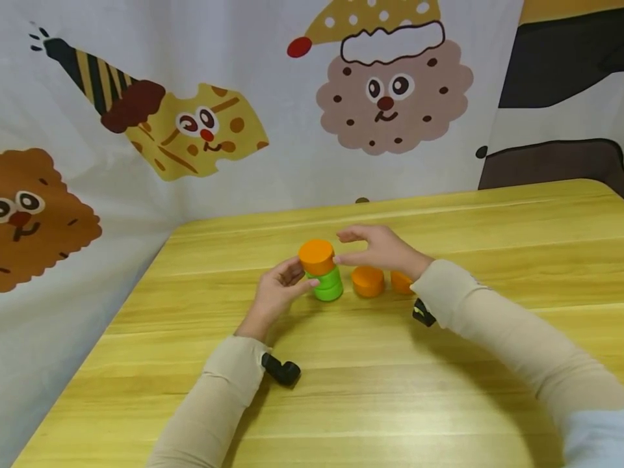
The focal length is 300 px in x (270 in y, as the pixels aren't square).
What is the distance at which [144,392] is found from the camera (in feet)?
1.575

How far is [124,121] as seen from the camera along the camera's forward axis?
1.926ft

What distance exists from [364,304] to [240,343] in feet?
0.678

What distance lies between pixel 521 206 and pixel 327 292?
1.509 ft

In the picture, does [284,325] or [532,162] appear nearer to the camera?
[284,325]

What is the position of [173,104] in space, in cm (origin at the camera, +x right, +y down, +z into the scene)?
(-23.7, -24.8, 56.3)

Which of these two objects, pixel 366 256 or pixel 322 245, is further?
pixel 322 245

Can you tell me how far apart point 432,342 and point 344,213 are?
0.379 metres

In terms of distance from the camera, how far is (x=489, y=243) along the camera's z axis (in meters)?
0.530

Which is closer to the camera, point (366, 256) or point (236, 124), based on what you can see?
point (366, 256)

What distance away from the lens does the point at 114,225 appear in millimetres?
641

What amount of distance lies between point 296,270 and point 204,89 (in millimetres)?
377

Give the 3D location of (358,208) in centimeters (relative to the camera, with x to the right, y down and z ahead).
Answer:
(11.3, -6.8, 71.6)

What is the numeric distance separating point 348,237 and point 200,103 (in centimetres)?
38.3

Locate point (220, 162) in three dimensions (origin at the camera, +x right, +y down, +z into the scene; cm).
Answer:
(-19.0, -16.6, 67.2)

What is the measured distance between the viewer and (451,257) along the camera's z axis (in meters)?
0.526

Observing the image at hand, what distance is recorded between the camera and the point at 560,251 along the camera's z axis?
1.610 feet

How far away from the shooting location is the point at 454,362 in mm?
397

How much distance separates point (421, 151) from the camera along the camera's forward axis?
614 millimetres

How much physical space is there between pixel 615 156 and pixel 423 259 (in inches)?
21.69

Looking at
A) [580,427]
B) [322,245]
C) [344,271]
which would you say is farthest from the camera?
[344,271]

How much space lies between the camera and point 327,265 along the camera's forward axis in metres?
0.462

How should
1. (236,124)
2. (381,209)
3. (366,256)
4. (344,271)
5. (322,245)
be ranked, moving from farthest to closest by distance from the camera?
(381,209) → (236,124) → (344,271) → (322,245) → (366,256)
